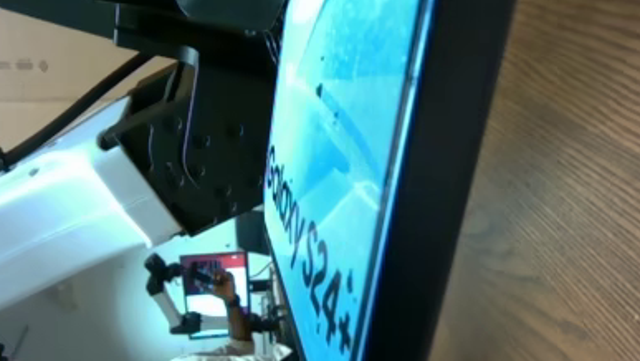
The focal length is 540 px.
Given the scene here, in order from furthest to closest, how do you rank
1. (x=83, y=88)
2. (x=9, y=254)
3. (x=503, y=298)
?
(x=83, y=88) → (x=503, y=298) → (x=9, y=254)

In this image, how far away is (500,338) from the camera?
326mm

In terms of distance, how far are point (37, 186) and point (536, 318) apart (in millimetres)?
254

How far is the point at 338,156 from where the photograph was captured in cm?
6.4

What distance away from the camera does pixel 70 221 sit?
23.5 cm

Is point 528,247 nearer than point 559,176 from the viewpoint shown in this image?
No

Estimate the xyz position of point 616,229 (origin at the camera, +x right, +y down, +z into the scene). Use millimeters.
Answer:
(129, 21, 227)

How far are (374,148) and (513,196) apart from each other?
28.3 centimetres

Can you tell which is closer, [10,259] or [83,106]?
[10,259]

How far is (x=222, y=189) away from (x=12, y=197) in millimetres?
87

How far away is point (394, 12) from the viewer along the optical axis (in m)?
0.051

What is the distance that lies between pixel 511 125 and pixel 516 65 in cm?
3.4

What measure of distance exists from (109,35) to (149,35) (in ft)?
0.057

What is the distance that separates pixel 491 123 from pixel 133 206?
22.3 centimetres

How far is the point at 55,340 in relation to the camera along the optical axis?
367.1 cm

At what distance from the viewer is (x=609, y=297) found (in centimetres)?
23.0

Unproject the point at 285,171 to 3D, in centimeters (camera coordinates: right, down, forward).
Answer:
(-0.6, -0.1, 9.3)

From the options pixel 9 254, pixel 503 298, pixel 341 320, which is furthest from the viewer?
pixel 503 298

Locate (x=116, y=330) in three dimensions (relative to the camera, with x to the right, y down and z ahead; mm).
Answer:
(-1410, 1043, 3712)

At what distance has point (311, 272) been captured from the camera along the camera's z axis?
7.0 centimetres

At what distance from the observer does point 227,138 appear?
0.706 ft

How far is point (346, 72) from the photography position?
6.4cm
